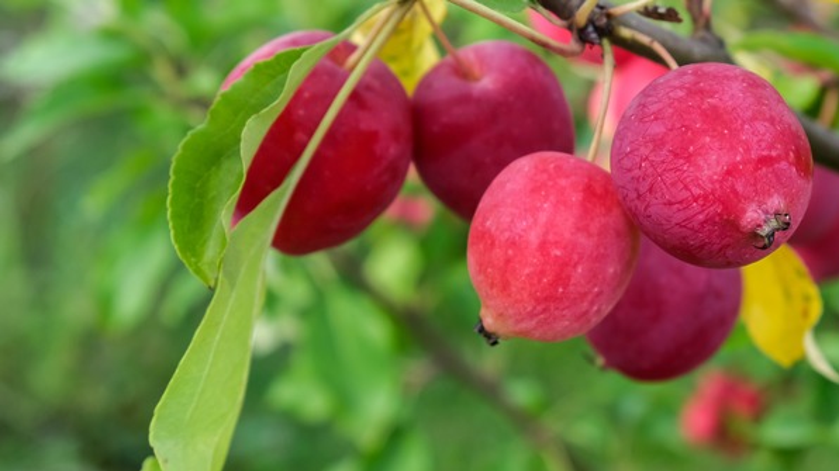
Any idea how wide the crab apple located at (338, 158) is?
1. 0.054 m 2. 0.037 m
2. 0.037 m
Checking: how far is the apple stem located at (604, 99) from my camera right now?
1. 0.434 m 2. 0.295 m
2. 0.295 m
